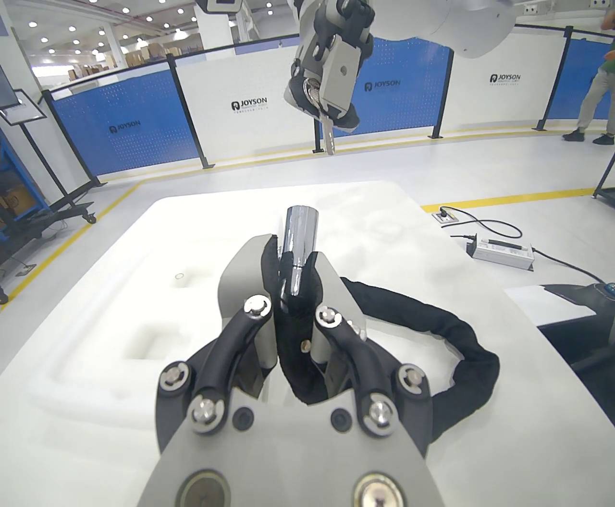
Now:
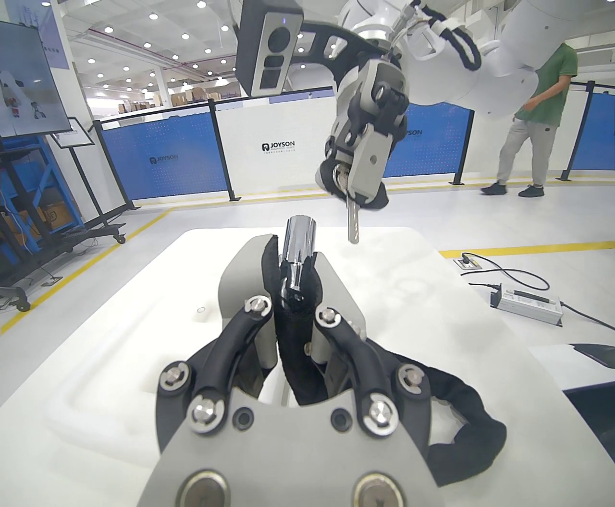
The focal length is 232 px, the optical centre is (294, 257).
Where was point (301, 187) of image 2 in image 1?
[278, 149]
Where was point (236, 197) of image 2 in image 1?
[210, 164]
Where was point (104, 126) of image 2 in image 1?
[54, 95]
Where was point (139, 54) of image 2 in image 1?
[85, 11]
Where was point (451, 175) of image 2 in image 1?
[430, 128]
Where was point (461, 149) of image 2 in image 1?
[440, 100]
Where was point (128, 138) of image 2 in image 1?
[83, 107]
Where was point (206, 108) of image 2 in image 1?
[166, 65]
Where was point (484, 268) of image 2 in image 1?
[461, 220]
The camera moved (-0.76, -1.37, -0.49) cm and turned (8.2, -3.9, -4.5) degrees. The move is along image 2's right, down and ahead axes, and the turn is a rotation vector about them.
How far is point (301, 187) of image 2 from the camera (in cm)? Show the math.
Same point in image 1: (278, 149)
Lens distortion: small
Corrected for the turn = (278, 149) rotated by (-8.2, 3.9, 4.5) degrees = (301, 187)
Parallax in x = 301 - 301 = 0 px, too small to triangulate
Estimated depth: about 315.8 cm
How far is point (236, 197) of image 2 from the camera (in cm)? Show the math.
Same point in image 1: (210, 164)
Lens distortion: small
Corrected for the turn = (210, 164) rotated by (-8.2, 3.9, 4.5) degrees = (237, 197)
Parallax in x = 237 - 236 = 1 px, too small to triangulate
Estimated depth: about 325.2 cm
